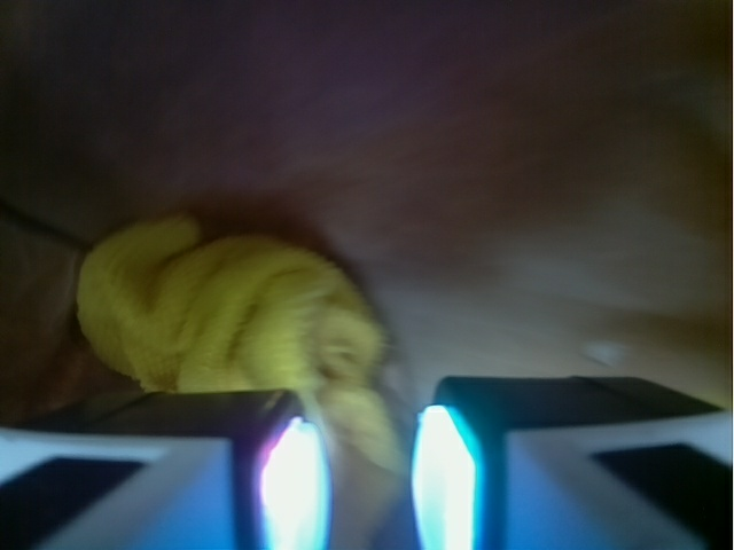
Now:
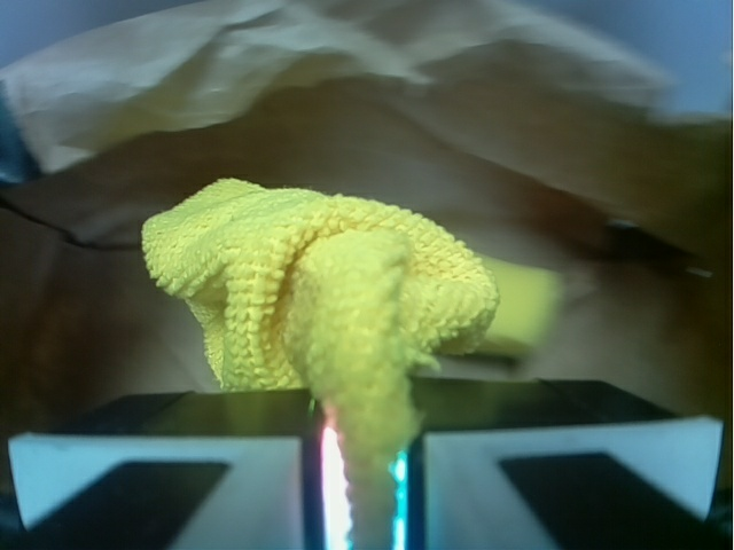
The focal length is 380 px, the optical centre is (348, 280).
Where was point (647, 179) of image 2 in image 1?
out of view
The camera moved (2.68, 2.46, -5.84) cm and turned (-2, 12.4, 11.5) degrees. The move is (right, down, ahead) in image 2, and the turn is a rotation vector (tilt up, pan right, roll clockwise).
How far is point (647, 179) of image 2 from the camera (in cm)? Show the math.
Match in image 1: out of view, so can't triangulate
Estimated depth ≈ 9.8 cm
